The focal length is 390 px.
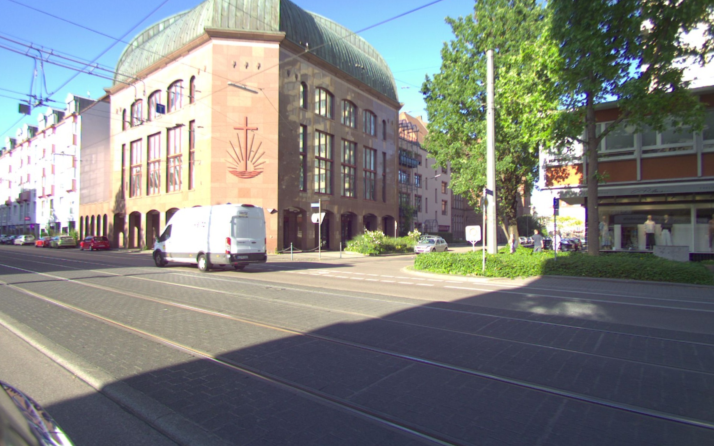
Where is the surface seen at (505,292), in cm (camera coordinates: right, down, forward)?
(404, 185, 1070)

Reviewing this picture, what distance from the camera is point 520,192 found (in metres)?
30.5

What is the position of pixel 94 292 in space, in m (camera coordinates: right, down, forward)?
(-6.38, 1.64, 9.31)

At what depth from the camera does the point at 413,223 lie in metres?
59.9

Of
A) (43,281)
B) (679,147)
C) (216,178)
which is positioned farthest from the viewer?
(216,178)

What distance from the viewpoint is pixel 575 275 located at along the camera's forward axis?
47.4 ft

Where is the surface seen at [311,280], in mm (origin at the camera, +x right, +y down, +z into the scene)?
(-1574, 1906, 13304)

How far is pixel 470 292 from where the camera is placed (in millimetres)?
10823

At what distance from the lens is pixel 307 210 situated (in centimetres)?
3220

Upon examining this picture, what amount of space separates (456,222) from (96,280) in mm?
68660

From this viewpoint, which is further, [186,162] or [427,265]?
[186,162]

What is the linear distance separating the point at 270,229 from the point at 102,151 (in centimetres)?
4474

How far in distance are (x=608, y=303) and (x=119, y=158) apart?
142 ft

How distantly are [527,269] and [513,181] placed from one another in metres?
15.2

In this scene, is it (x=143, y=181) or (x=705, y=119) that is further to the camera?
(x=143, y=181)

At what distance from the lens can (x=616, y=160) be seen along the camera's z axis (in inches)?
782

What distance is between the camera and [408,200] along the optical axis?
5556 centimetres

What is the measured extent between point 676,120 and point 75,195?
56733 millimetres

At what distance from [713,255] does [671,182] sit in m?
4.09

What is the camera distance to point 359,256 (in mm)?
29530

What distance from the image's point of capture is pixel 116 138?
1554 inches

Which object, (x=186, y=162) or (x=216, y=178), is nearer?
(x=216, y=178)

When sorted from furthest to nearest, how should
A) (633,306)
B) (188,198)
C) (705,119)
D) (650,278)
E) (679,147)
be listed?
(188,198), (679,147), (705,119), (650,278), (633,306)
